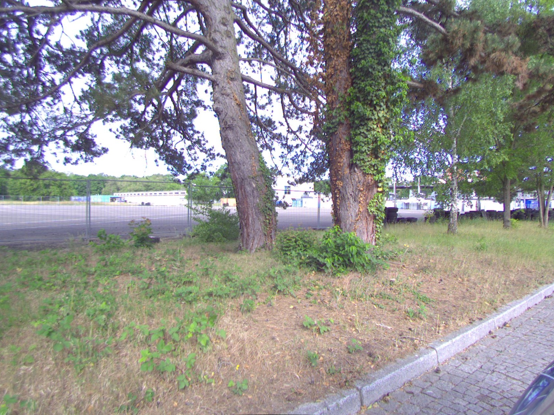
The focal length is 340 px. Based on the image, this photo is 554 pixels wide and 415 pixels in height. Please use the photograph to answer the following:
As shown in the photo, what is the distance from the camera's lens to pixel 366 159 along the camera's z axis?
20.0 ft

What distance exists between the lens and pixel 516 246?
8.87 m

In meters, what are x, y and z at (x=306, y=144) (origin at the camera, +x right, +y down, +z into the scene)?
(1.02, -2.13, 12.02)

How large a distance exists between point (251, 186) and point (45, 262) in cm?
398

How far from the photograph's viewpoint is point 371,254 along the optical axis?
5917 millimetres

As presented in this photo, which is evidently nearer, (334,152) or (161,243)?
(334,152)

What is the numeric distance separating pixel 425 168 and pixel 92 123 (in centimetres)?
1267

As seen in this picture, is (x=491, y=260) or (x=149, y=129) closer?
(x=491, y=260)

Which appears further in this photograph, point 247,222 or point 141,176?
point 141,176

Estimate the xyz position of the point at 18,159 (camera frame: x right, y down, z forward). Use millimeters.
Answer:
(-7339, -1304, 9709)

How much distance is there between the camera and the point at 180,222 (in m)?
21.5

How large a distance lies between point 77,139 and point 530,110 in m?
12.2

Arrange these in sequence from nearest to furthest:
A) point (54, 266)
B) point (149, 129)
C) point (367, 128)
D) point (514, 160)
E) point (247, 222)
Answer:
point (54, 266)
point (367, 128)
point (247, 222)
point (149, 129)
point (514, 160)

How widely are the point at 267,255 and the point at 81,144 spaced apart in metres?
8.00

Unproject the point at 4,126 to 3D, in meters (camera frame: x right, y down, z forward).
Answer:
(-8.64, -2.48, 10.80)

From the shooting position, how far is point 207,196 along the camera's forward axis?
12.2 metres

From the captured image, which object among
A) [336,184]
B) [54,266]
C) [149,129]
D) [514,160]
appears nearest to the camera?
[54,266]

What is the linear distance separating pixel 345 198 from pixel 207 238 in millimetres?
6210

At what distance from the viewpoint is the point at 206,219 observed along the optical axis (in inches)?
456

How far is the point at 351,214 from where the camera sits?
20.2ft

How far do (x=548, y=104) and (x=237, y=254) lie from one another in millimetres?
7710

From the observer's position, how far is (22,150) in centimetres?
968

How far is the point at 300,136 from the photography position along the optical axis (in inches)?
468
